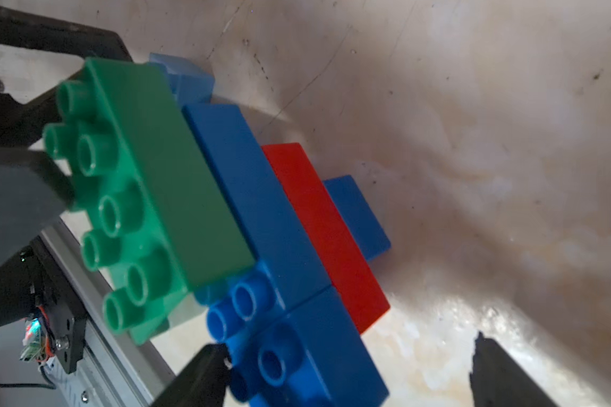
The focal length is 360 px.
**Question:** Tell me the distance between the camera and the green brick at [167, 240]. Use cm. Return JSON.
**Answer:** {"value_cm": 8}

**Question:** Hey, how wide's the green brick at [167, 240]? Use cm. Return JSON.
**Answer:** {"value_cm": 3}

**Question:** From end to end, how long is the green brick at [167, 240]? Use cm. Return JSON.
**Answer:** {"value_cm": 6}

